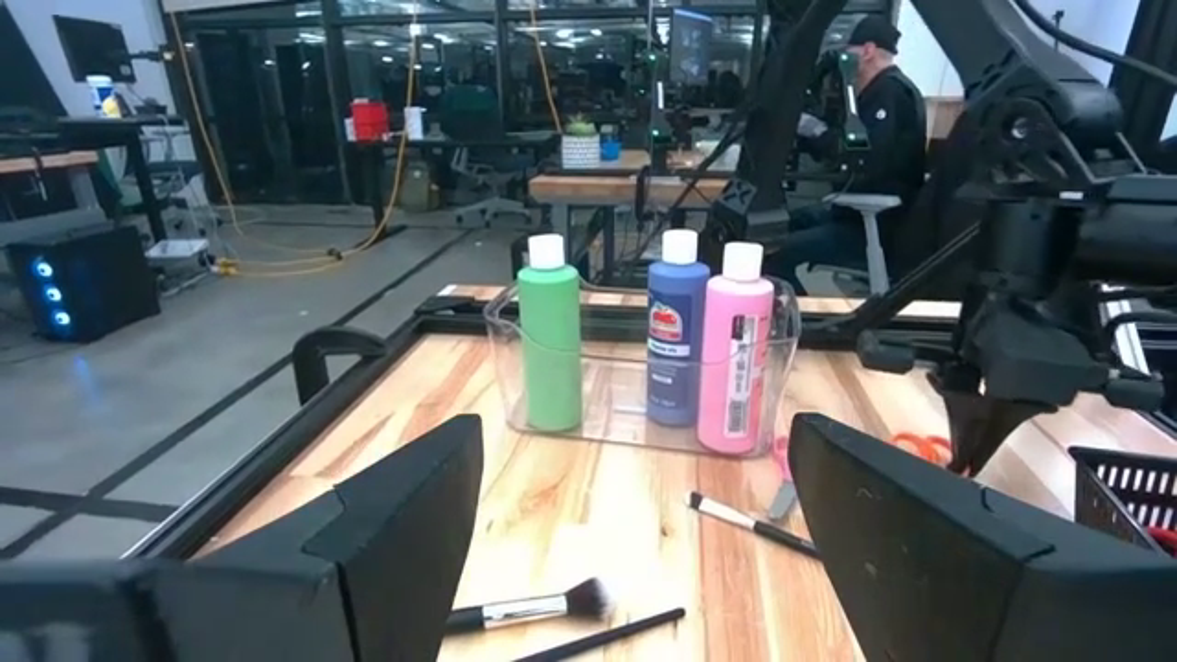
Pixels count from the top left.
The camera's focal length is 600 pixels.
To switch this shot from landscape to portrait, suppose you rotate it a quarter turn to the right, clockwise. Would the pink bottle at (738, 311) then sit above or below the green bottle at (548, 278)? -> Below.
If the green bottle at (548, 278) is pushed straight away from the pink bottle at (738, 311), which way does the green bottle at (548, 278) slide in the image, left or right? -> Left.
